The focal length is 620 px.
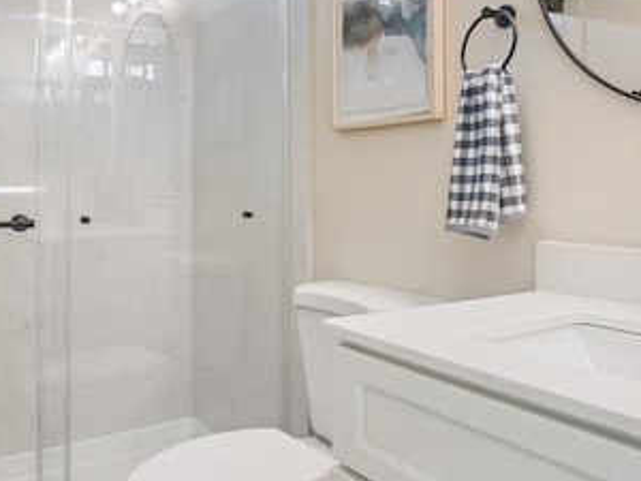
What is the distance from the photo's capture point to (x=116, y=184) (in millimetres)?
2421

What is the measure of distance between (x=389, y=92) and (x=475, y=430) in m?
1.16

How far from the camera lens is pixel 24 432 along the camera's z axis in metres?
2.31

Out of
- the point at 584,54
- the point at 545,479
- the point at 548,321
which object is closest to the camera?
the point at 545,479

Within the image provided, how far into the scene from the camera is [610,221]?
4.10 feet

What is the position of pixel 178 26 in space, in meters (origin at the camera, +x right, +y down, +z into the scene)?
(-0.58, -0.87, 2.47)

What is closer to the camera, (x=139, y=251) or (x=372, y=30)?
(x=372, y=30)

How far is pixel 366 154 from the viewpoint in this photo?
6.09 feet

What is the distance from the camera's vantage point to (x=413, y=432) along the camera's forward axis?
2.79 ft

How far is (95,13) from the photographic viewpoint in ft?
7.47

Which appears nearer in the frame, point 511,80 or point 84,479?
point 511,80

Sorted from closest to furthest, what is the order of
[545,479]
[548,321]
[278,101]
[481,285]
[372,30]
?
[545,479]
[548,321]
[481,285]
[372,30]
[278,101]

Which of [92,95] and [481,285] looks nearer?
[481,285]

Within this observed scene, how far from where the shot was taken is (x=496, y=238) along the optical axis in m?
1.47

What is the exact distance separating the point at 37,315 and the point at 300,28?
134 centimetres

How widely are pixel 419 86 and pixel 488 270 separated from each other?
1.69 feet

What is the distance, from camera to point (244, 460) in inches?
56.5

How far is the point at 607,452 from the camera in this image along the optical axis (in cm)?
64

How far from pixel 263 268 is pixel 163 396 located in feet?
2.49

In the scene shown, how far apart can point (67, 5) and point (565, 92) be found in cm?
168

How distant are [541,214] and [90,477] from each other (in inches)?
71.6

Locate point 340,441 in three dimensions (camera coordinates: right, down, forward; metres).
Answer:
(0.03, 0.31, 0.98)

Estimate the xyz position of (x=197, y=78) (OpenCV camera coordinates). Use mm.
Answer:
(-510, -670, 2516)
